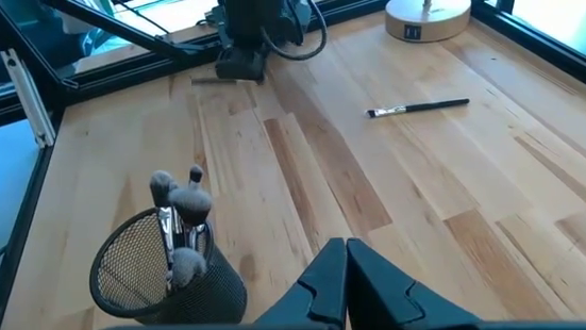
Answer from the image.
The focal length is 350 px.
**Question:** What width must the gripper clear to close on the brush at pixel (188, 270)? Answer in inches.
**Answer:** 0.7

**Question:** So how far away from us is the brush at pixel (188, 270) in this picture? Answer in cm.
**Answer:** 20.8

